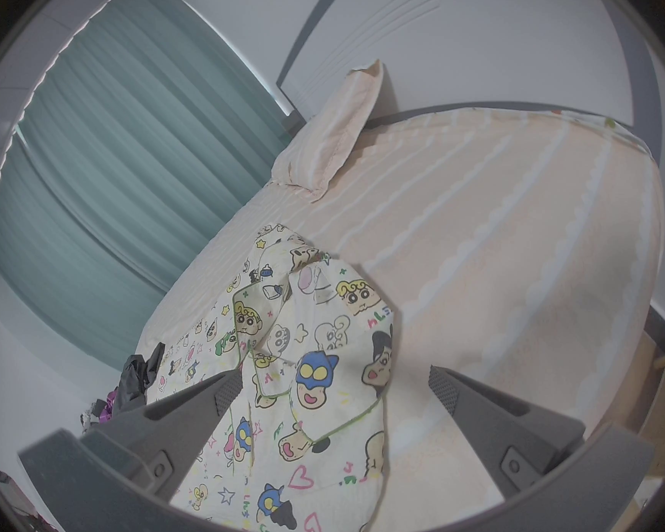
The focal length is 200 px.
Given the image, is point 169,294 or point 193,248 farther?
point 193,248

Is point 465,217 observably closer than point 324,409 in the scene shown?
No

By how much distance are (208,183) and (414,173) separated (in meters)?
1.511

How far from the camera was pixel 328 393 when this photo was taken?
143 millimetres

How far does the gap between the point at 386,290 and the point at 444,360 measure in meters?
0.090

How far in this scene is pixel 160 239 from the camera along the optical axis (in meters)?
1.252

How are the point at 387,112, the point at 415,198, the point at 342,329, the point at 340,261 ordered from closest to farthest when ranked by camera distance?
the point at 342,329 → the point at 340,261 → the point at 415,198 → the point at 387,112

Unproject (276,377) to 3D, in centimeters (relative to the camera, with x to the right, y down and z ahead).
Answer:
(-6.3, 12.4, 19.8)

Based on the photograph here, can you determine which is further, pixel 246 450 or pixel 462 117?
pixel 462 117

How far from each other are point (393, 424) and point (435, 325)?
0.279ft

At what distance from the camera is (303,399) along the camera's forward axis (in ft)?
0.489

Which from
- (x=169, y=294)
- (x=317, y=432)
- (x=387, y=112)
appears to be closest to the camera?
(x=317, y=432)

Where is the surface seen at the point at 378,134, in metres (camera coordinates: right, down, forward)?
(0.135, -0.390, 0.518)

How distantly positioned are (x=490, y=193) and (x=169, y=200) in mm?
1771

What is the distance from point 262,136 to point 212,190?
56.1 cm

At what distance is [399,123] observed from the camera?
0.480m

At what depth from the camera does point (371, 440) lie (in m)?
0.109

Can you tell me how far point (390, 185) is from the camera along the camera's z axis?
1.057 ft

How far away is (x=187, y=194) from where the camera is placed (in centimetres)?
122.9

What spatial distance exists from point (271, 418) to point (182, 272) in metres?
1.747

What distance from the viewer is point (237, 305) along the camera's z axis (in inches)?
9.71

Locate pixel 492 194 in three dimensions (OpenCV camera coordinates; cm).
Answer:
(19.2, -8.7, 19.1)

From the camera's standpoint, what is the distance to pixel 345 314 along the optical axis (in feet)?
0.630
